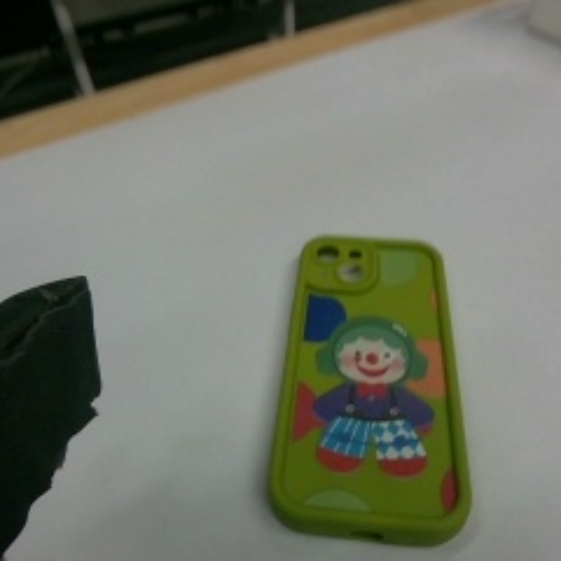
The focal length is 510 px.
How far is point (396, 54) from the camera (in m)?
0.458
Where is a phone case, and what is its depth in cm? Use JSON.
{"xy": [370, 386], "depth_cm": 21.6}
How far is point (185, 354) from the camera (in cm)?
24.4
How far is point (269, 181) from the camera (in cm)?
33.5
